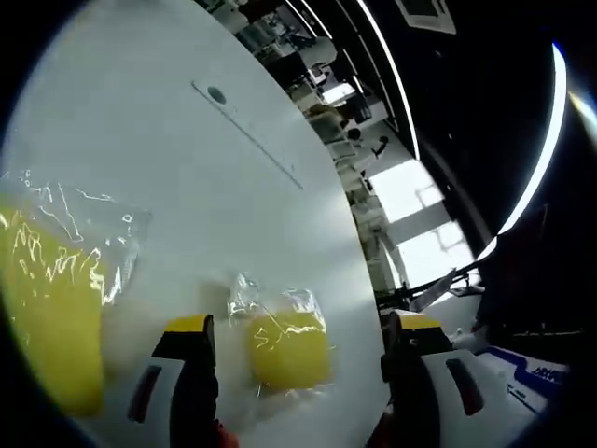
**Question:** How far off is the spot at pixel (154, 289) from whoever took this picture?
**Answer:** 94 mm

**Question:** Please compare the spot at pixel (259, 74) and the spot at pixel (228, 348) and say which is nearer to the camera.
**Answer:** the spot at pixel (228, 348)

**Question:** From the camera's point of view, is the spot at pixel (423, 133) or the spot at pixel (217, 77) farther away?
**Answer:** the spot at pixel (423, 133)

**Question:** From this vantage point, how far off is the spot at pixel (201, 182)?
**Answer:** 169 mm

**Question:** Need depth of the spot at pixel (375, 105) from the camera.
**Answer:** 5370 mm

